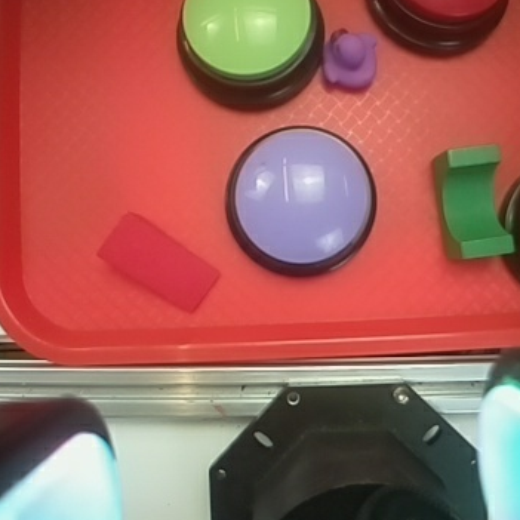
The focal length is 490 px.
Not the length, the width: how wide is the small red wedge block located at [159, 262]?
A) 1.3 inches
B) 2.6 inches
A
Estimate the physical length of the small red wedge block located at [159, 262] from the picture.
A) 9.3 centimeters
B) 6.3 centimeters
B
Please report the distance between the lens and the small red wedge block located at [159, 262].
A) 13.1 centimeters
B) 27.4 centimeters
B
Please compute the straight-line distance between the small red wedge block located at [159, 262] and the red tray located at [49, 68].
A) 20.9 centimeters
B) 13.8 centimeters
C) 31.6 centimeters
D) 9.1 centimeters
B
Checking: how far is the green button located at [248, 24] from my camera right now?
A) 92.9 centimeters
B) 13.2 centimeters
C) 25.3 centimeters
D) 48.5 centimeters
C
